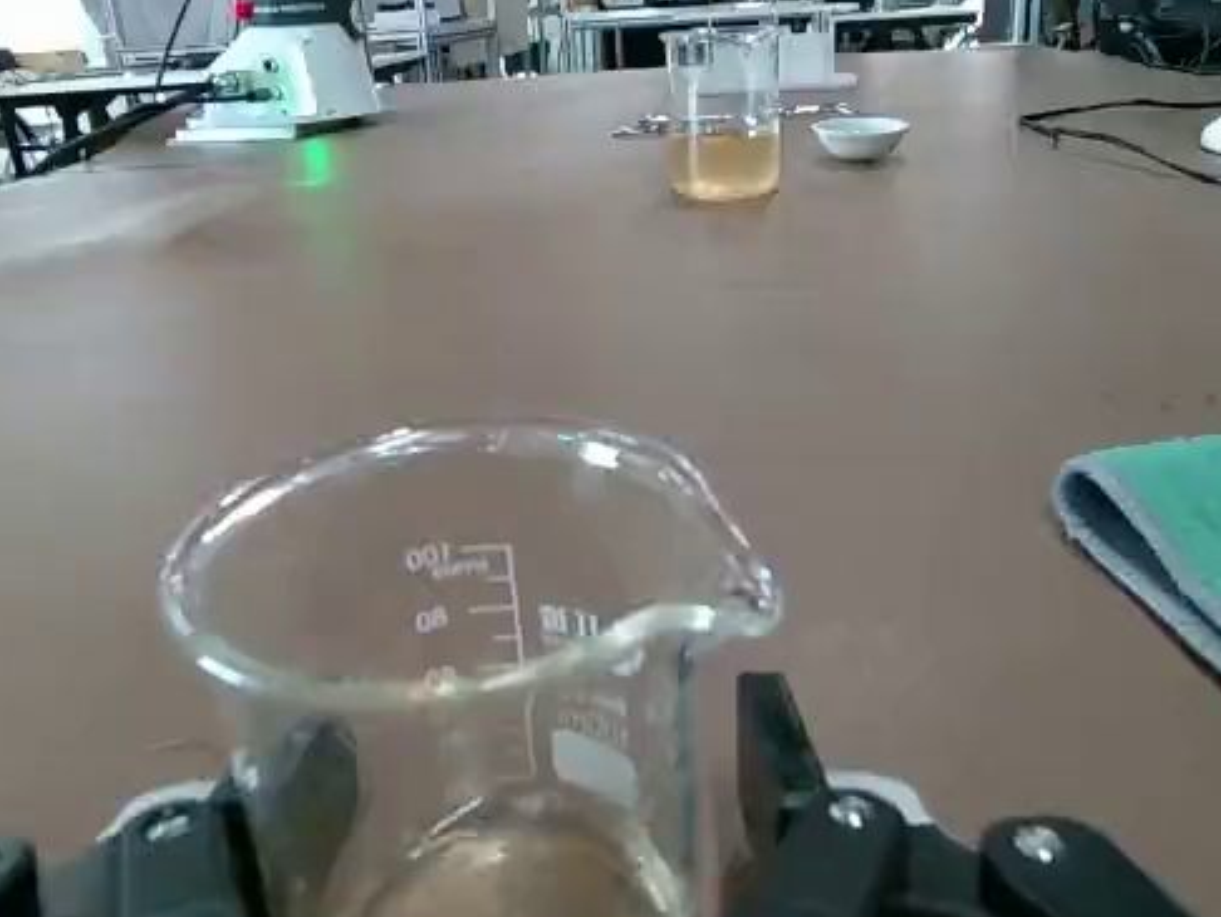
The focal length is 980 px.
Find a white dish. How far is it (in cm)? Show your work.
Position in the image: (857, 139)
Opposite edges: (820, 139), (900, 139)
Apparent span = 900 − 820 = 80 px
Real span ≈ 5.6 cm
Distance = focal length × real span / apparent span = 980 × 5.6 / 80 = 68.6 cm
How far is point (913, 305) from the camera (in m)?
0.395
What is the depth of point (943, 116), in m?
0.899
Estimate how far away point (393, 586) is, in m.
0.134
